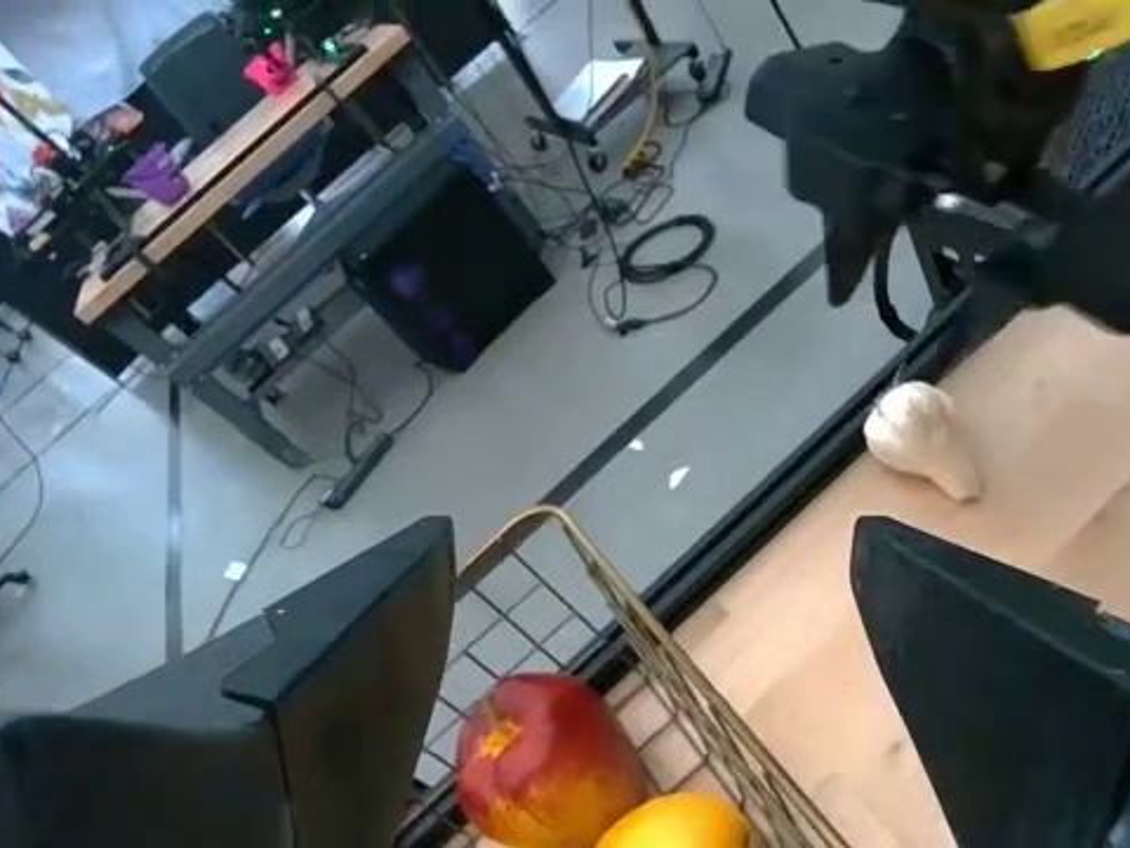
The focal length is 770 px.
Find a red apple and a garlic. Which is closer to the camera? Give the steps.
Red apple: pixel (549, 769), depth ≈ 32.0 cm
Garlic: pixel (916, 444), depth ≈ 37.6 cm
Comparison: 32.0 < 37.6
Closer to the camera: red apple
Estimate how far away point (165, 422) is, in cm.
373.0
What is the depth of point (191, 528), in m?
2.850
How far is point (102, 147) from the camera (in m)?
2.542
